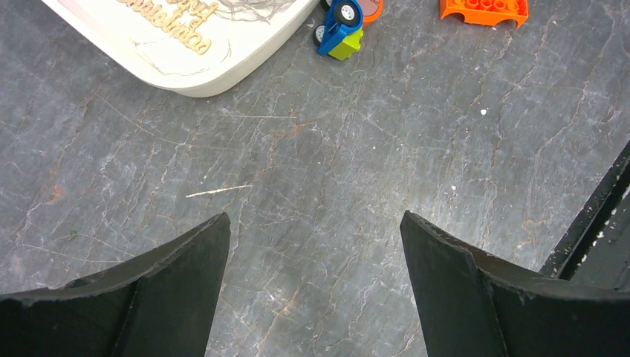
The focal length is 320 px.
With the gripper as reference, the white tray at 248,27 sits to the left.
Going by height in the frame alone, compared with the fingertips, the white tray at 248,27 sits higher.
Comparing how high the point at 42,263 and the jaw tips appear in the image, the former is lower.
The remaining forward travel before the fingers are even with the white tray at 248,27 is 29.0 cm.
